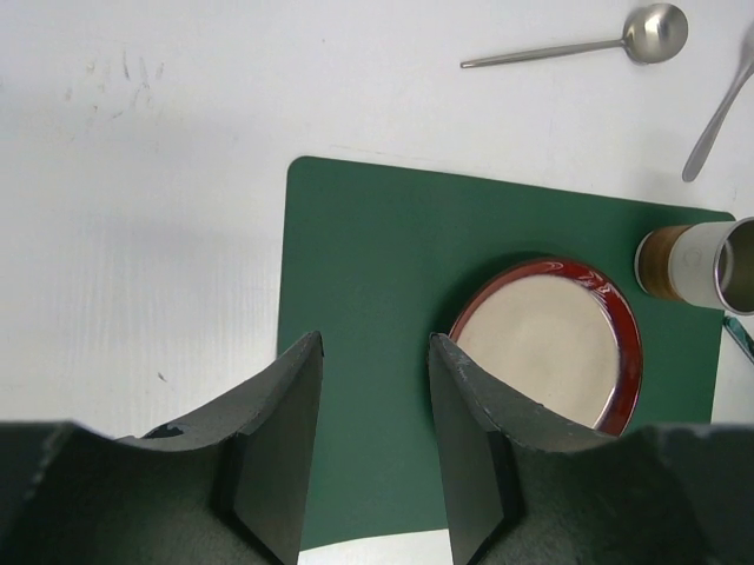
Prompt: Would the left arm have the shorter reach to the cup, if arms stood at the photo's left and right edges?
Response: no

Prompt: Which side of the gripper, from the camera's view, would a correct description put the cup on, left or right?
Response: right

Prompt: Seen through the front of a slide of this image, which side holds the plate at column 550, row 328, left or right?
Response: right

